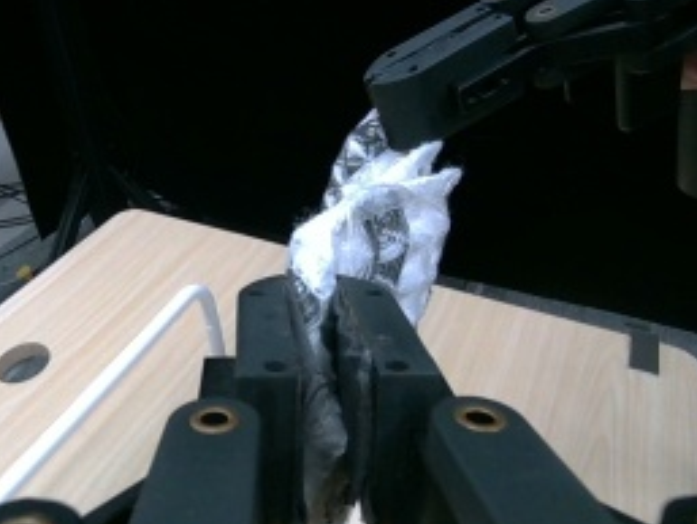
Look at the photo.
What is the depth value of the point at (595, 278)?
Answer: It's about 1124 millimeters away.
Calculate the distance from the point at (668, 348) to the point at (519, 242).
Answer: My estimate is 626 millimeters.
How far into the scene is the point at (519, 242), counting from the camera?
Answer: The depth is 1126 millimeters.
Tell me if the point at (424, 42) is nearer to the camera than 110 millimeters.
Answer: no
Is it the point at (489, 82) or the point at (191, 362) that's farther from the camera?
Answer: It would be the point at (191, 362).
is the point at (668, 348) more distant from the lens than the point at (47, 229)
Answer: no
